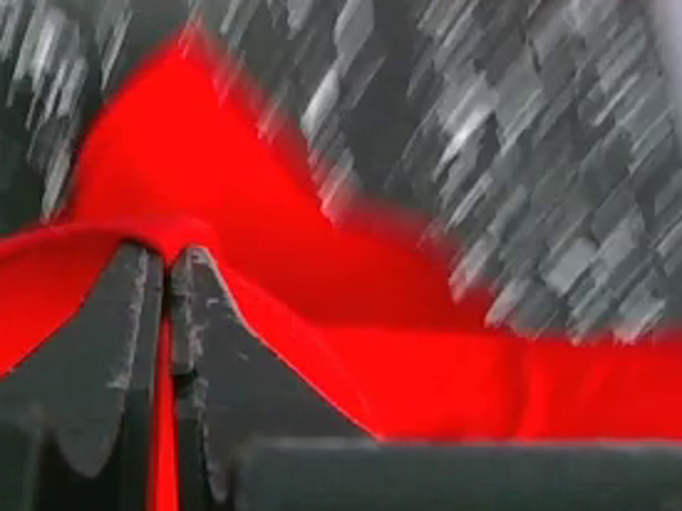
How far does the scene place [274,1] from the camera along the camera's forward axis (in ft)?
2.13

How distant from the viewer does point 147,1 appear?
59.1cm

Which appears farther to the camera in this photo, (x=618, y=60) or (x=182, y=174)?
(x=618, y=60)

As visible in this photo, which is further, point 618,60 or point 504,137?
point 618,60

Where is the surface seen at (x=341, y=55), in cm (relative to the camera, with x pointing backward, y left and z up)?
(-67.7, 0.0, 14.0)

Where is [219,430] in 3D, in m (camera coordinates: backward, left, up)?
(-0.077, 0.010, -0.014)

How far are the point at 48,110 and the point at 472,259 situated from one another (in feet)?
1.07

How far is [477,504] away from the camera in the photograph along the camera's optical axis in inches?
1.34

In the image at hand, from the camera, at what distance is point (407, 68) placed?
2.333 feet

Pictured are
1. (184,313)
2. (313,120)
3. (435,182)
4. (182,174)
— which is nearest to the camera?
(184,313)

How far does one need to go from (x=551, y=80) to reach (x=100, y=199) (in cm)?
40.8

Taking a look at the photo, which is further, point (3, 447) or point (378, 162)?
point (378, 162)

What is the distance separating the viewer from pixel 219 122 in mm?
610

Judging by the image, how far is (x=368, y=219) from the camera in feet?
2.20

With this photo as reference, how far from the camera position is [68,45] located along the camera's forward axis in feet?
1.83

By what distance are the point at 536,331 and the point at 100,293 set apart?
0.66m

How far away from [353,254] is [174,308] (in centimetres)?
54.5

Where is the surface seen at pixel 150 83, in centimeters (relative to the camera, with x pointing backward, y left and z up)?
(-58.4, 11.8, 10.6)

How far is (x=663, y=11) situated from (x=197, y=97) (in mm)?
491

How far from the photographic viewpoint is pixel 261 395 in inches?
3.42

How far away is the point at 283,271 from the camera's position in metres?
0.62

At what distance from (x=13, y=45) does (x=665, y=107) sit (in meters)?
0.58

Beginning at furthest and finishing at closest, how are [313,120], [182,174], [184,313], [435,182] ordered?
[435,182]
[313,120]
[182,174]
[184,313]
